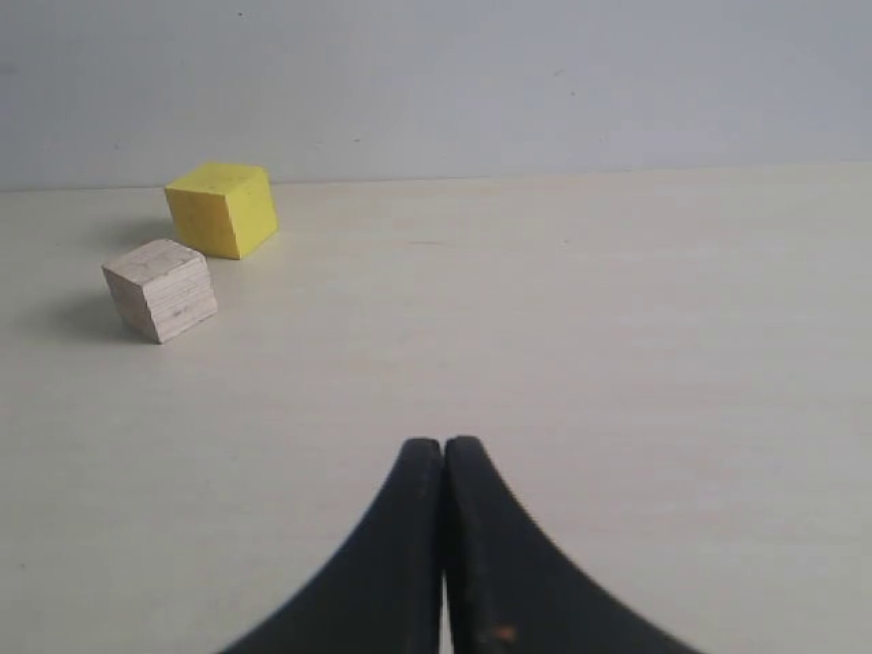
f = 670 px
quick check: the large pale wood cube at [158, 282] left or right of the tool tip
left
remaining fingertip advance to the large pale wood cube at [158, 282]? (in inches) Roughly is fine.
about 13 in
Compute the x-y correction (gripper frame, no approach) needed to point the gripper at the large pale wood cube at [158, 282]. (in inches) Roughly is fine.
left by 7 in / down by 3 in
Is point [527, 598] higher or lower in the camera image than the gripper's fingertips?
lower
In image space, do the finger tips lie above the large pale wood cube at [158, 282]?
no
